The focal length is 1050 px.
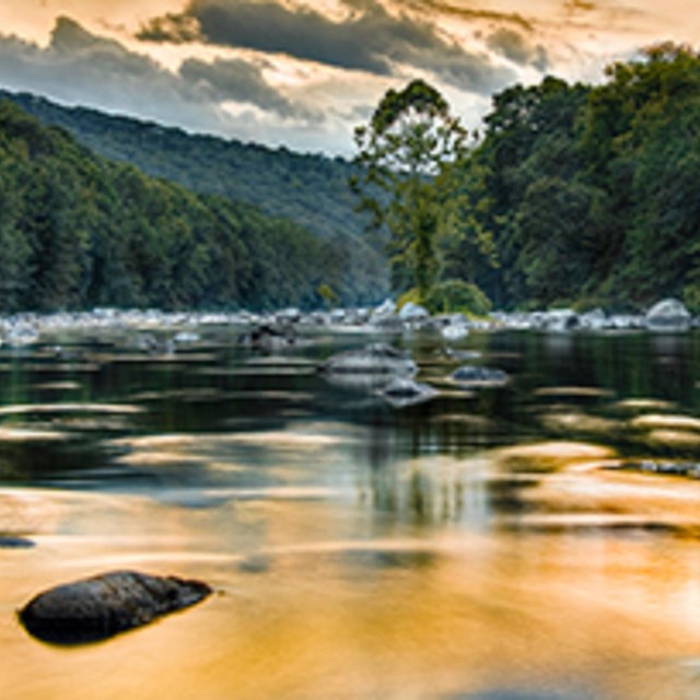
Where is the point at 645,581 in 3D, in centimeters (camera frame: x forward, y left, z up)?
(470, -132, -104)

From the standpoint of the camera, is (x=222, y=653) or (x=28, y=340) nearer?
(x=222, y=653)

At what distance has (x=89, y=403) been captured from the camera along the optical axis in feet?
42.1

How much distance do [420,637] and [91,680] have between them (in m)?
1.23

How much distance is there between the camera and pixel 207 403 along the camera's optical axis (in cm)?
1280

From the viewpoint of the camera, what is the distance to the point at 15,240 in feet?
212

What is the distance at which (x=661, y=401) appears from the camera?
42.9ft

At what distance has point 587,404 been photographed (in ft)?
42.1

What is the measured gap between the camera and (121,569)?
4.86m

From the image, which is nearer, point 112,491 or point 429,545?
point 429,545

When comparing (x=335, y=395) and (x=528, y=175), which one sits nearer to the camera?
(x=335, y=395)

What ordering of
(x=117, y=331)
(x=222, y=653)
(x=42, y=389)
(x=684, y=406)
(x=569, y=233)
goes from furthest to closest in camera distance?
(x=569, y=233)
(x=117, y=331)
(x=42, y=389)
(x=684, y=406)
(x=222, y=653)

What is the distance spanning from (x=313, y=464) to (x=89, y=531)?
271cm

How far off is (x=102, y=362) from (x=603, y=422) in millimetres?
12903

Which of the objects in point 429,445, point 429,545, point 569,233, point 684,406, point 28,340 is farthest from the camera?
point 569,233

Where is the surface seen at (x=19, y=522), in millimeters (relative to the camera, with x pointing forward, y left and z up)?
(5824, 1836, -956)

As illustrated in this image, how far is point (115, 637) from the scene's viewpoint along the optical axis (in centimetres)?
396

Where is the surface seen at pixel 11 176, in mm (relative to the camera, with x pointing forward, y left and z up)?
(68312, 22037, 11285)

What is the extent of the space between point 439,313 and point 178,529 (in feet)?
158

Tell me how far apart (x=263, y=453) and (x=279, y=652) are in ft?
15.9

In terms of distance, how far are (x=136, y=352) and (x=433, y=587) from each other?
21209 mm

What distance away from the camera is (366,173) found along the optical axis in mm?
55250

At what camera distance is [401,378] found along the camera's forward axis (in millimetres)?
15375
